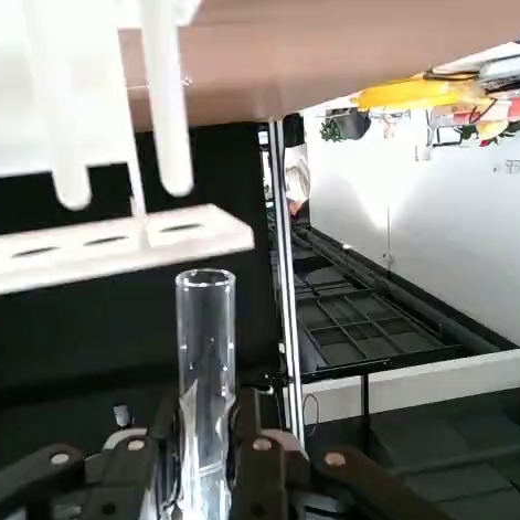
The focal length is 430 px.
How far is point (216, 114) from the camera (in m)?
0.87
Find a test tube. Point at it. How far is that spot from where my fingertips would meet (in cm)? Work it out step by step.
Where the fingertips would meet: pixel (212, 410), depth ~ 15.6 cm
Test tube: pixel (204, 289), depth ~ 13.3 cm
Forward = object depth - fingertip depth = 13.3 - 15.6 = -2.3 cm
Right of the fingertips ~ -0.1 cm
Down from the fingertips ~ -4.5 cm
Distance = sqrt(forward**2 + right**2 + down**2) = sqrt((-2.3)**2 + (-0.1)**2 + (-4.5)**2) = 5.1 cm
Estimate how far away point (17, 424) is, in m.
1.40
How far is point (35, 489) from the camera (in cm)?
9.3
